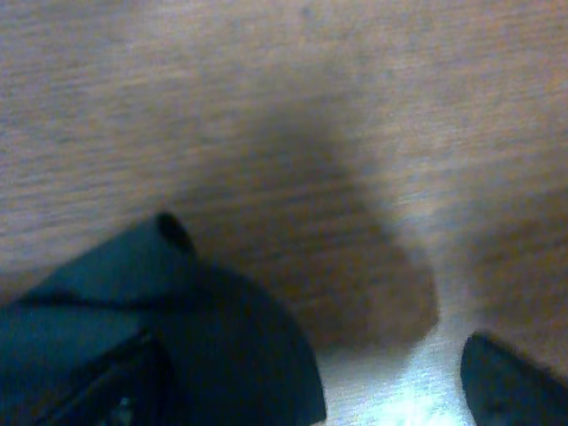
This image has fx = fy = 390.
How far off is pixel 176,135 from whoever took this picture? No need to be exact. Tell me briefly.
Answer: Approximately 11 cm.
Quick one: depth of pixel 560,188? No need to be exact. Tell me briefly.
Answer: Roughly 10 cm from the viewpoint.
Is pixel 421,405 out past 5 cm from the camera? Return a boolean.
Answer: true
How far is pixel 297,321 from where the picture was taken? No need to be exact. Tell me briefly.
Answer: 11 cm, roughly.
Is the gap between the camera and pixel 440,200 smaller than 4 cm? Return a boolean.
Answer: false
Tell me the distance between the camera and pixel 226,315. No need to be exact. Tell me briefly.
Answer: Maybe 10 cm.
how far away is pixel 176,135 from pixel 226,315
No need to be exact. Tell me briefly.
Answer: Somewhere around 5 cm.
Length of the straight line joining pixel 560,188 and pixel 440,200? No need to be exact. Tell me briefly.
Answer: Somewhere around 4 cm.
